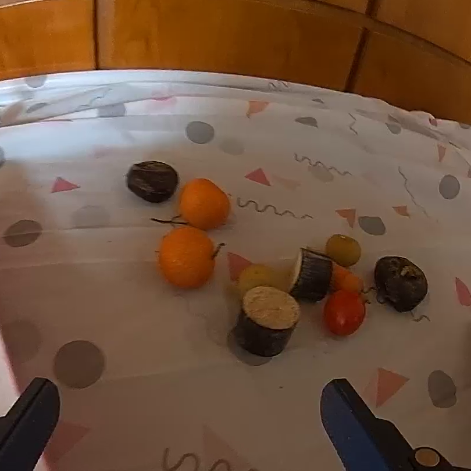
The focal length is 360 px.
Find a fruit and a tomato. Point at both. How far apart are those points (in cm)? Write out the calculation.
Fruit: pixel (204, 202), depth ≈ 25.2 cm
Tomato: pixel (346, 310), depth ≈ 21.2 cm
Gap in the image plane ≈ 11.6 cm
Depth gap = 25.2 − 21.2 = 4.0 cm
Straight-line distance = √(gap in the image plane² + depth gap²) = √(11.6² + 4.0²) = 12.3 cm
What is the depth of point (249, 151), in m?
0.356
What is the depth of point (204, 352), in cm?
20.3
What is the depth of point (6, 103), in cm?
38.8
